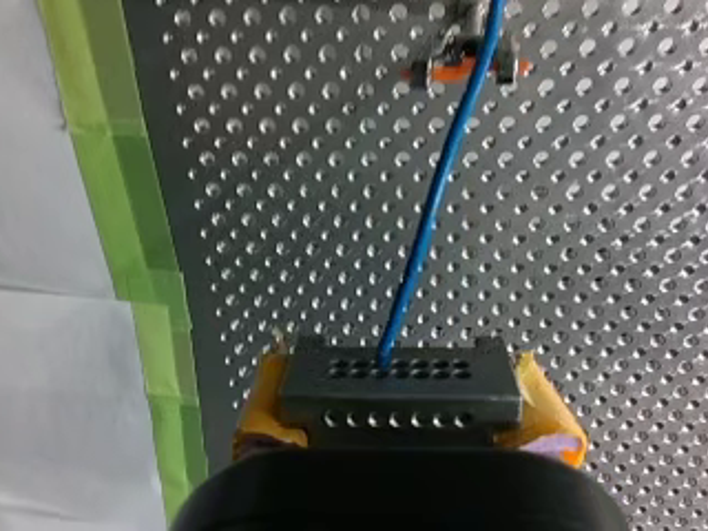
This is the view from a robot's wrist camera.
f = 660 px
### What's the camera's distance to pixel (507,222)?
0.402 m

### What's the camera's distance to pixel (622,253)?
0.394 m

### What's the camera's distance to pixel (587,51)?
0.351 m

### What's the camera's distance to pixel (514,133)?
0.374 m

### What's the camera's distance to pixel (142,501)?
0.568 m

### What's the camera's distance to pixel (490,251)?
0.409 m

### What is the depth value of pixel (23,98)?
0.417 m

